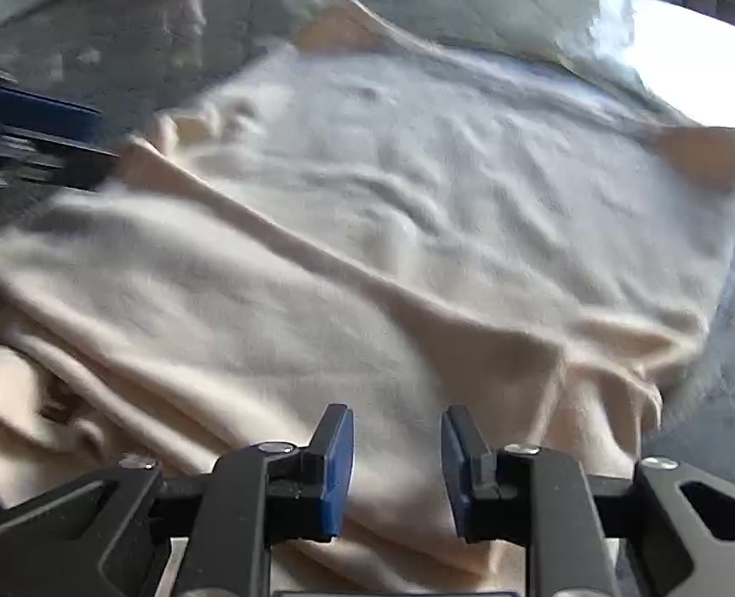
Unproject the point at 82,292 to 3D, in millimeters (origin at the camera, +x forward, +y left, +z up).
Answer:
(214, 103, 1)

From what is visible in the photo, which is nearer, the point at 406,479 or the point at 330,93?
the point at 406,479

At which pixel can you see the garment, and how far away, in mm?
(438,224), 270 mm

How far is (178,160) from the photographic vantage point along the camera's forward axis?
29.5 cm

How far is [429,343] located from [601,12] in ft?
1.276

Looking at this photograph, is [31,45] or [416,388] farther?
[31,45]

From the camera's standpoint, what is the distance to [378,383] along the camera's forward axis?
0.203 metres

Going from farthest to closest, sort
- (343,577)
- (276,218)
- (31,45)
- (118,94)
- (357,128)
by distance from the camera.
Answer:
1. (31,45)
2. (118,94)
3. (357,128)
4. (276,218)
5. (343,577)

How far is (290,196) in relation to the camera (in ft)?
0.933

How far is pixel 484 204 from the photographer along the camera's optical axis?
0.279m

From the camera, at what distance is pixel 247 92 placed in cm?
34.0

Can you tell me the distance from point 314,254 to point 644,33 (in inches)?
13.99

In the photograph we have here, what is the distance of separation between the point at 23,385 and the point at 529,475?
16.8cm

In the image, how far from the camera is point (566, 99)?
34.2 centimetres

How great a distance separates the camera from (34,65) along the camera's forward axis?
15.72 inches

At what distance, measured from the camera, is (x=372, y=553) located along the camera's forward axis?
15.7 cm

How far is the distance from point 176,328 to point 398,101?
19.8 centimetres

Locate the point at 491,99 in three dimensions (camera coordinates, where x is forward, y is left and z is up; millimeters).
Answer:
(344, -70, 113)
